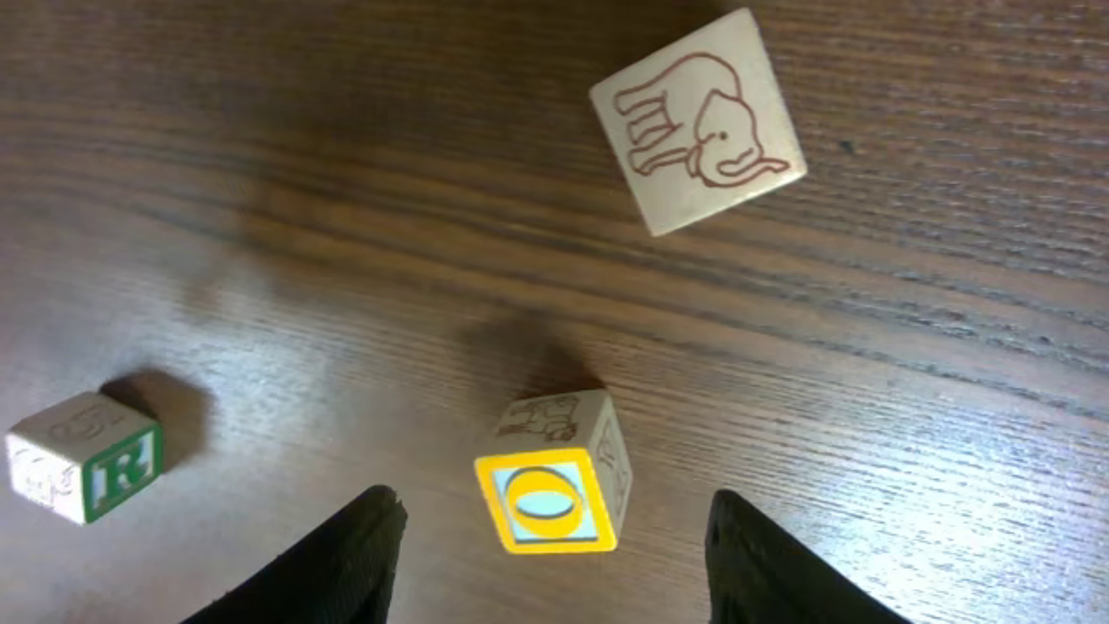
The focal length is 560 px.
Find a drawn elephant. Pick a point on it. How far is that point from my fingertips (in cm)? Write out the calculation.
Where the fingertips would meet: at (548, 516), depth ≈ 9.5 cm
Drawn elephant: at (690, 118), depth ≈ 10.1 cm
Ahead = object depth − fingertip depth = 10.1 − 9.5 = 0.6 cm
Right of the fingertips ≈ 2.6 cm
Down from the fingertips ≈ -6.9 cm
Total distance = √(ahead² + right² + down²) = √(0.6² + 2.6² + (-6.9)²) = 7.4 cm
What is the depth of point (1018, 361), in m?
0.13
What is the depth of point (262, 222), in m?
0.17
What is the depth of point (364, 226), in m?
0.16
